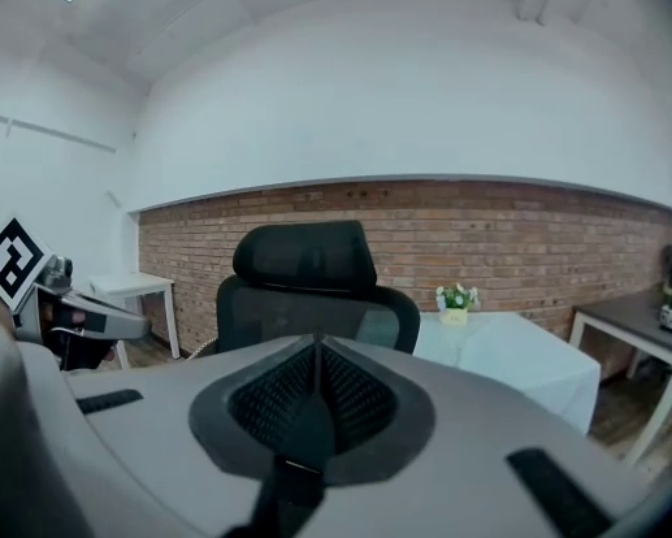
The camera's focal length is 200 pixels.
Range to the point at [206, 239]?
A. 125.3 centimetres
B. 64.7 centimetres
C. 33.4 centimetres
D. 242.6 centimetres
A. 125.3 centimetres
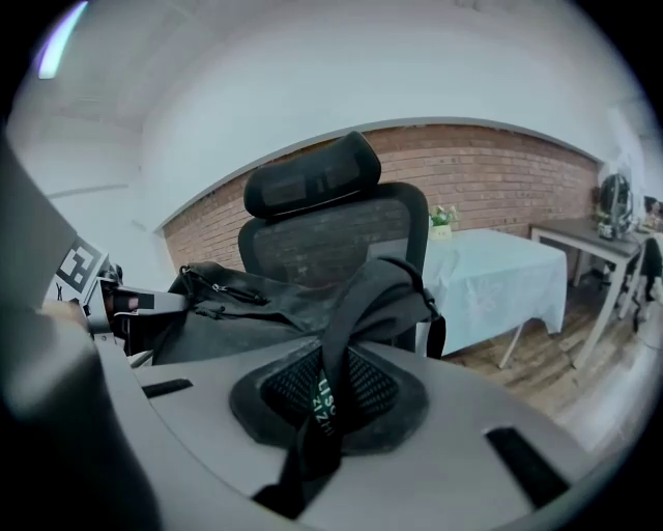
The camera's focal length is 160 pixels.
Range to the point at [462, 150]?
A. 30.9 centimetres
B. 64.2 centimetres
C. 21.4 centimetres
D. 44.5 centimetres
B. 64.2 centimetres
